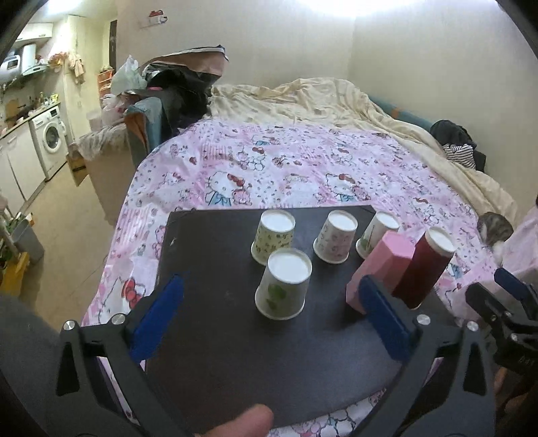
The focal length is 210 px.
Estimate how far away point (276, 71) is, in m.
1.438
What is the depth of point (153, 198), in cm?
42.0
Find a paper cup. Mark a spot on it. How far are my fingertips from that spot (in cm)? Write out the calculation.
Where the fingertips would meet: at (269, 269), depth ≈ 13.1 cm
Paper cup: at (281, 293), depth ≈ 22.7 cm
Forward = object depth - fingertip depth = 22.7 - 13.1 = 9.6 cm
Right of the fingertips ≈ 1.3 cm
Down from the fingertips ≈ 5.5 cm
Straight-line distance = sqrt(forward^2 + right^2 + down^2) = sqrt(9.6^2 + 1.3^2 + 5.5^2) = 11.1 cm
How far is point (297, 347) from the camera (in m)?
0.228
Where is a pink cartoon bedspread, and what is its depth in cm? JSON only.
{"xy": [219, 164], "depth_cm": 58.2}
